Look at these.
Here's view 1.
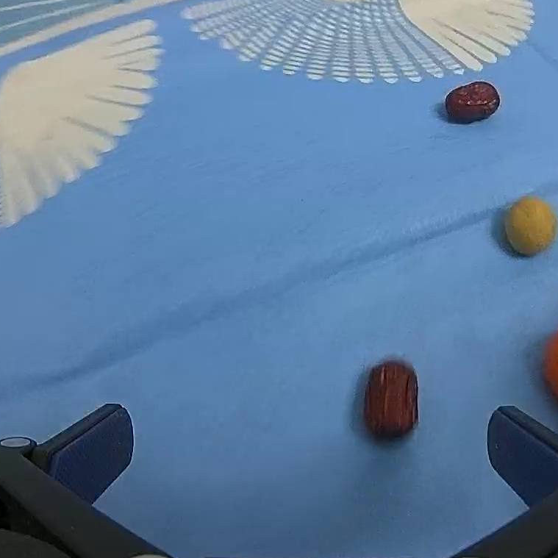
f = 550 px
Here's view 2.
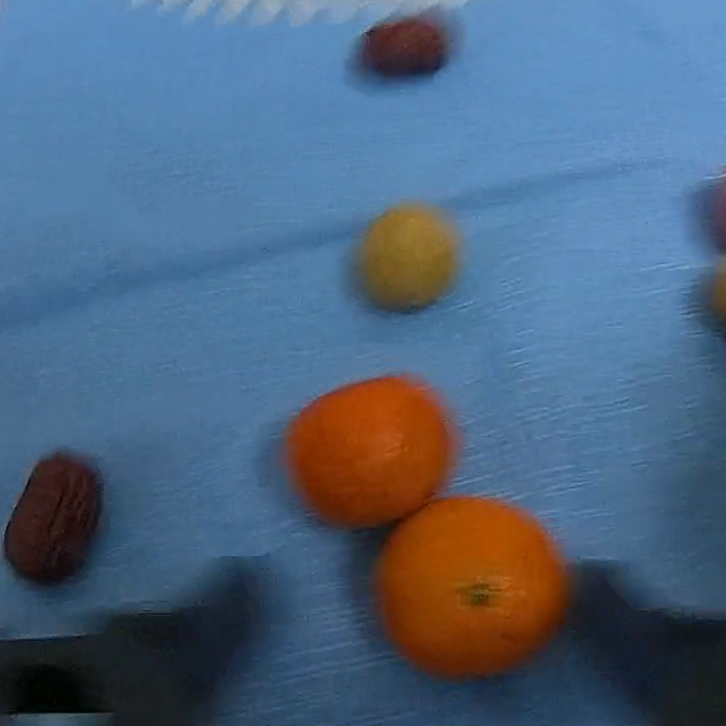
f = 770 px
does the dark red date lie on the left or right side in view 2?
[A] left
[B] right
A
